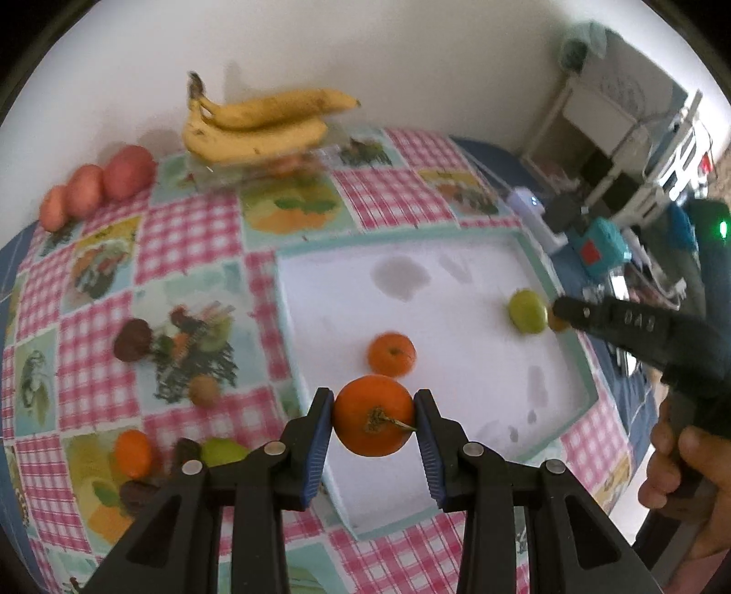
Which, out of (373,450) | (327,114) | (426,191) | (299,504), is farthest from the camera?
(426,191)

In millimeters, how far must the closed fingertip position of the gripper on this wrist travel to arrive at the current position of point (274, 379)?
108

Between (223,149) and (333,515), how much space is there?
34.7 centimetres

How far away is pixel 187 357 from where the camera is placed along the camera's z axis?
0.20 metres

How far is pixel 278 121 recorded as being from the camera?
25.7 cm

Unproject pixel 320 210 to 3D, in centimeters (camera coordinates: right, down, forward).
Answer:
(-5.4, -12.0, 28.5)

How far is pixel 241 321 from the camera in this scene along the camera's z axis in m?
0.22

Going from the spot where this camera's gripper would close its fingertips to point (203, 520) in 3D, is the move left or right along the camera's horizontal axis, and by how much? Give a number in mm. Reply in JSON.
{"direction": "left", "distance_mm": 41}

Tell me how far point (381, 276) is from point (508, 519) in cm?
23.6

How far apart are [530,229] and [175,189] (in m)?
0.51

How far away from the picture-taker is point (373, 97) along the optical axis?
352 millimetres

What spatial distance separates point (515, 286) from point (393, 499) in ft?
0.86

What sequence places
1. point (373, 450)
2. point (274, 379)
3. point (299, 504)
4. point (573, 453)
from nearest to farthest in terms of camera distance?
point (299, 504) < point (373, 450) < point (274, 379) < point (573, 453)

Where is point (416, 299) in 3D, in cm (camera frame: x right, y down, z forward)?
(4.4, -2.0, 26.2)

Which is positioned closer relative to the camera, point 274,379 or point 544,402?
point 274,379

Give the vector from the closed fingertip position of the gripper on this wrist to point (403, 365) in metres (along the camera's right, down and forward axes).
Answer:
(0.025, -0.003, 0.074)

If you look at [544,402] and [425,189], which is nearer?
[544,402]

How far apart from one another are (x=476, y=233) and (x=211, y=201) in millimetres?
310

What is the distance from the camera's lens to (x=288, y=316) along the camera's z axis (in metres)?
0.22

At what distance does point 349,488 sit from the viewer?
0.18 meters

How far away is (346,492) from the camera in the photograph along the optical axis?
0.593ft

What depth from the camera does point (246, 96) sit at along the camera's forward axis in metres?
0.28

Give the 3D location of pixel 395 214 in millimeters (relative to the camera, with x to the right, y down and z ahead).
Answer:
(29, -121, 302)

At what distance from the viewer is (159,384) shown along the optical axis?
0.598ft

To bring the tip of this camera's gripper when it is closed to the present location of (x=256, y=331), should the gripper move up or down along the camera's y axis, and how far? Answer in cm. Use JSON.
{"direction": "up", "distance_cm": 2.6}

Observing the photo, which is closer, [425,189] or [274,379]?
[274,379]

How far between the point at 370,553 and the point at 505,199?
1.622 ft
